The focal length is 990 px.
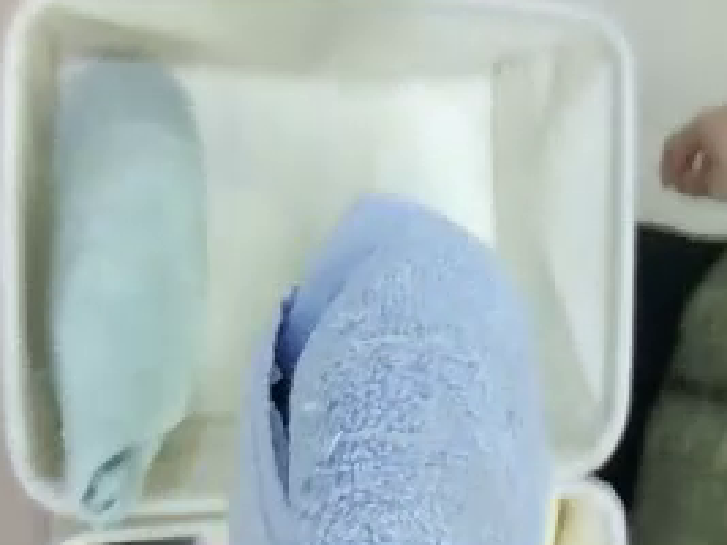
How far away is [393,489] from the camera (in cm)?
11.6

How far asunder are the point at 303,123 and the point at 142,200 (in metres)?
0.136

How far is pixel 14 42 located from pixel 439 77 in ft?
0.817

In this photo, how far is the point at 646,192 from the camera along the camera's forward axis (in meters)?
1.613

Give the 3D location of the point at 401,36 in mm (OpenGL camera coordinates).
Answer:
(18, 115, -476)

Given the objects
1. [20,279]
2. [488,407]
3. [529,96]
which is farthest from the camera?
[529,96]

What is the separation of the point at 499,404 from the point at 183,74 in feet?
1.357

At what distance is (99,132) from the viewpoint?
465 millimetres

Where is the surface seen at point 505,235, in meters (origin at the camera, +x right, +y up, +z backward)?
(0.079, 0.021, -0.552)

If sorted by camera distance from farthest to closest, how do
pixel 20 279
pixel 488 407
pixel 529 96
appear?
pixel 529 96 > pixel 20 279 > pixel 488 407

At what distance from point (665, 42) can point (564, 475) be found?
1.306 meters

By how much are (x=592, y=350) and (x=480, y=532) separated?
1.224ft

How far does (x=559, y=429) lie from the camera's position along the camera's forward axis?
1.565 ft

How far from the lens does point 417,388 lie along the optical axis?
139mm

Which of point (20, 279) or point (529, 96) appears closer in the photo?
point (20, 279)

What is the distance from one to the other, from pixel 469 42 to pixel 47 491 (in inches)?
11.50

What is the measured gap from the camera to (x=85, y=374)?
0.366 meters

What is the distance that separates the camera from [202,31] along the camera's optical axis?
460mm

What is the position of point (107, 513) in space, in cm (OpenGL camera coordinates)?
(-8.9, -8.3, -32.9)

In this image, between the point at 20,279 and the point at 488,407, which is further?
the point at 20,279

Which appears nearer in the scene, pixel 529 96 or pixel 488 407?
pixel 488 407

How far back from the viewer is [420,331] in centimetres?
15.5

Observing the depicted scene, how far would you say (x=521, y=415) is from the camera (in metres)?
0.160
